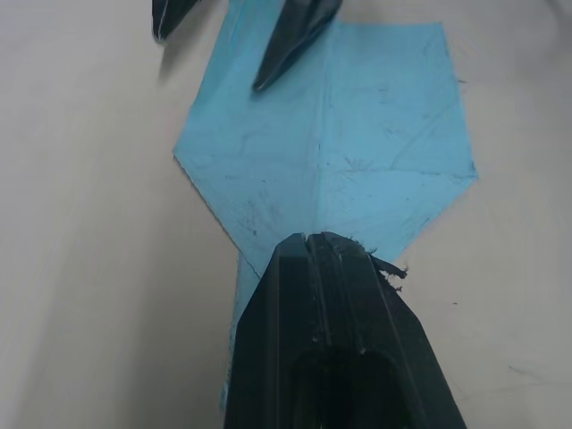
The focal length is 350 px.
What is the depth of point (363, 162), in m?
0.114
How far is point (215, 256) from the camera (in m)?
0.101
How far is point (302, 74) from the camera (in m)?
0.127
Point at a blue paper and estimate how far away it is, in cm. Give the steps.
Position in the image: (352, 147)
Edges: (190, 176), (456, 80)
Size in the image = √((456 - 190)² + (176 - 80)²) = 283 px
Actual size ≈ 10.1 cm
Depth = focal length · actual size / size in the image = 350 · 10.1 / 283 = 12.5 cm
